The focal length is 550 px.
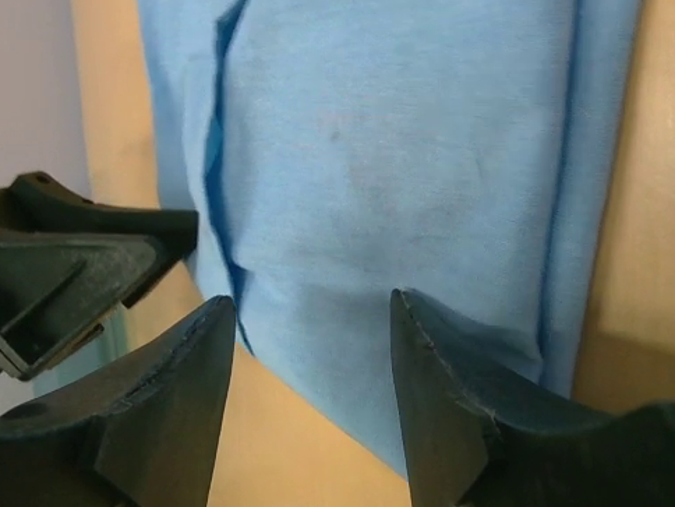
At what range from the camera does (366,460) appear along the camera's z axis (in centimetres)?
19.4

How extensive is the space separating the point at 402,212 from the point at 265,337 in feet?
0.290

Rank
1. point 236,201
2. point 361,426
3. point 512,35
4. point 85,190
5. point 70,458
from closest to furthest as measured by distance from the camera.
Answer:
point 70,458 → point 512,35 → point 361,426 → point 236,201 → point 85,190

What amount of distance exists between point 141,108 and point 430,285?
365 millimetres

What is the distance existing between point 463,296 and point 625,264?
0.033m

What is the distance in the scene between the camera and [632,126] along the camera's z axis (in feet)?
0.317

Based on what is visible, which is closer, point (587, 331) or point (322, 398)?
point (587, 331)

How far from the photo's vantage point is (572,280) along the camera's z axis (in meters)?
0.106

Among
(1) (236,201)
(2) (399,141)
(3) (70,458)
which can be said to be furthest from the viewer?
(1) (236,201)

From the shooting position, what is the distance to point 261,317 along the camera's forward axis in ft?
0.669

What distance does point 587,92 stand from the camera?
0.096 meters

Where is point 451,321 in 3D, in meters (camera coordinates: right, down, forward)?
(0.026, 0.016, 0.127)

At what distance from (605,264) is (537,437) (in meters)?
0.072

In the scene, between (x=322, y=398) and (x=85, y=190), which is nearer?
(x=322, y=398)

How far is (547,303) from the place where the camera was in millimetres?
110

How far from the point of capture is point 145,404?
79 mm

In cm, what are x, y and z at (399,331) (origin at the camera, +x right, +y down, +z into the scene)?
(1.4, 1.8, 12.8)

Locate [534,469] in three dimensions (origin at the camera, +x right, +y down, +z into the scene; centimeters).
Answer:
(1.8, 1.9, 5.0)

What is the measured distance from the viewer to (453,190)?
0.393 ft

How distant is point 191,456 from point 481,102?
8.8 cm

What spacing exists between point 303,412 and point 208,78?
0.143 meters

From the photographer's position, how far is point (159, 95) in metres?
0.288

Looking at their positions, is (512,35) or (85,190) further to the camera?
(85,190)
